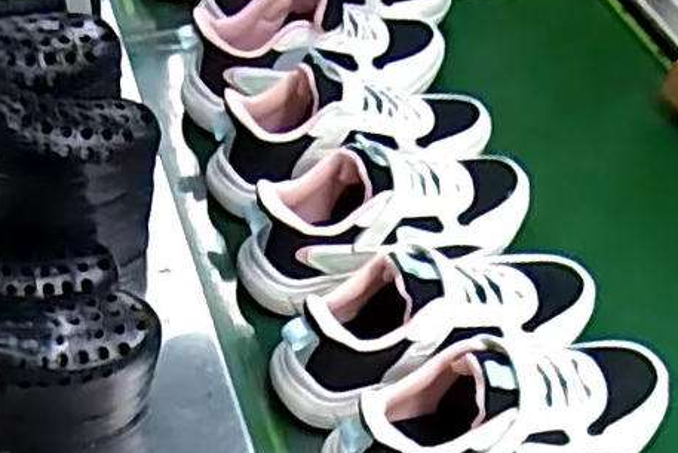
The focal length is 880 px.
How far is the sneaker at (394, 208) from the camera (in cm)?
74.0
